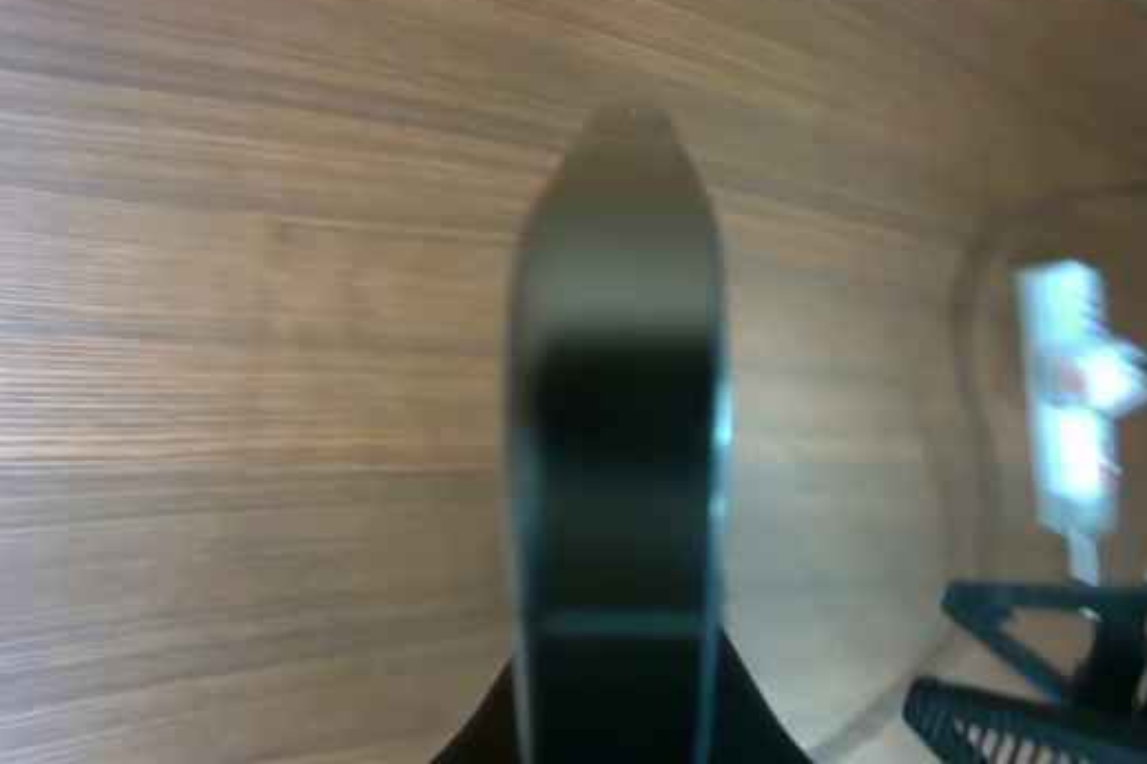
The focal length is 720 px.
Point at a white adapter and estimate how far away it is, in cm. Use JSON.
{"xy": [1086, 368], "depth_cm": 49.8}
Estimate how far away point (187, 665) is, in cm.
27.8
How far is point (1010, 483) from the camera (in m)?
0.53
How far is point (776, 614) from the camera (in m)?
0.42
